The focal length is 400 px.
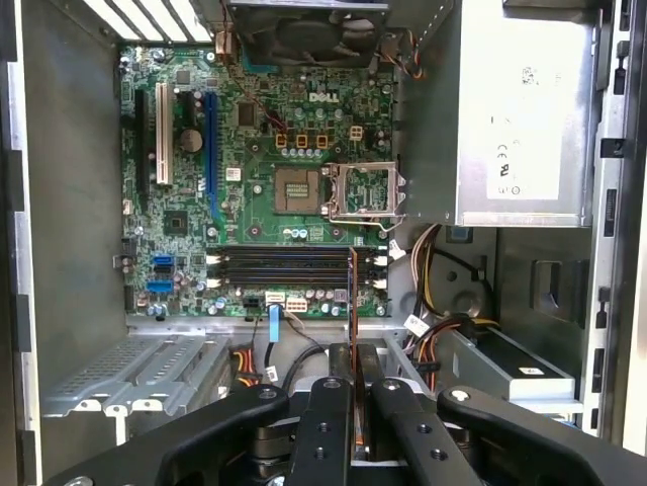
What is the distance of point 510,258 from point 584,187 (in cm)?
13.7

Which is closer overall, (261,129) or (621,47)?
(621,47)

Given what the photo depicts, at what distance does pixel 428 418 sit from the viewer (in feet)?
0.31

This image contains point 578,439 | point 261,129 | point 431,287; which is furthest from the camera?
point 431,287

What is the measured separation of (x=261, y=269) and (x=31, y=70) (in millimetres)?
216

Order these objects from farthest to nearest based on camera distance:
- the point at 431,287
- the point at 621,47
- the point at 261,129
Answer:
1. the point at 431,287
2. the point at 261,129
3. the point at 621,47

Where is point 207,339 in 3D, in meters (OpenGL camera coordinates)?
(-0.107, -0.084, -0.366)

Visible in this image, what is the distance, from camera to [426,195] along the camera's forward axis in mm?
286

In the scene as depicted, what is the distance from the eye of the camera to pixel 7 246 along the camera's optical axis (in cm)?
20.8

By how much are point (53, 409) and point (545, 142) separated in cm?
32.9

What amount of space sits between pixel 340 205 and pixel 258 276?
99mm

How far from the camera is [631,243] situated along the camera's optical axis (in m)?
0.22

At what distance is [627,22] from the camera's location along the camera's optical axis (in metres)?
0.21

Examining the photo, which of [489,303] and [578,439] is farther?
[489,303]

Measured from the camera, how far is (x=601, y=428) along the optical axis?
0.23 m

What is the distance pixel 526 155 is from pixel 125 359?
12.57 inches

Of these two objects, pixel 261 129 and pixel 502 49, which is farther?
pixel 261 129

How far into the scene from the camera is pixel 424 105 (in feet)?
0.97

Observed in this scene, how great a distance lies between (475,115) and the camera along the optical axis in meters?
0.23

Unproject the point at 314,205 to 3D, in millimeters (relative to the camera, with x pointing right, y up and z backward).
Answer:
(-9, 39, -364)

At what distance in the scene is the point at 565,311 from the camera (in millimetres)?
238

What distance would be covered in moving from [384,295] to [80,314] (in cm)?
25.4

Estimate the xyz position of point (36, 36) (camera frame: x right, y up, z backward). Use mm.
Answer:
(-182, 133, -250)
